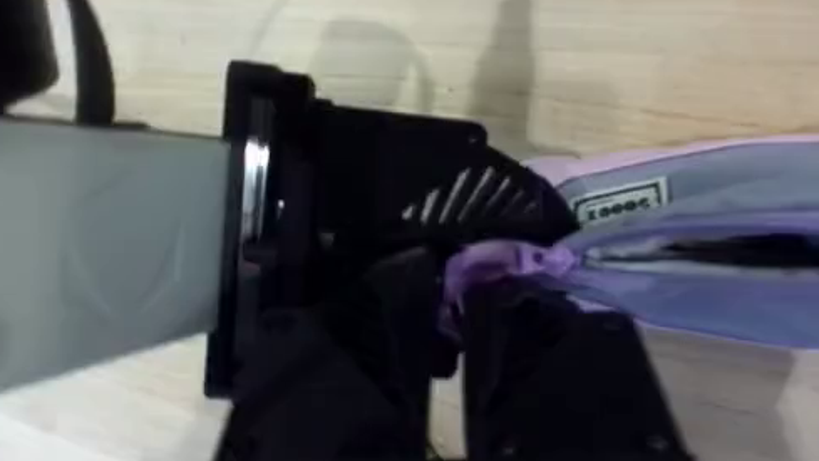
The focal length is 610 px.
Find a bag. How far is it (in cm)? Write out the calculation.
Position in the image: (731, 238)
Opposite edges: (706, 145), (706, 334)
Span in pixels = 334 - 145 = 189 px
Real span ≈ 7.5 cm
Distance from the camera = focal length × real span / span in pixels = 610 × 7.5 / 189 = 24.2 cm
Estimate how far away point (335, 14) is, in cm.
34.4
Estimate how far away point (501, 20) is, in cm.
30.8
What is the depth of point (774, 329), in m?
0.23
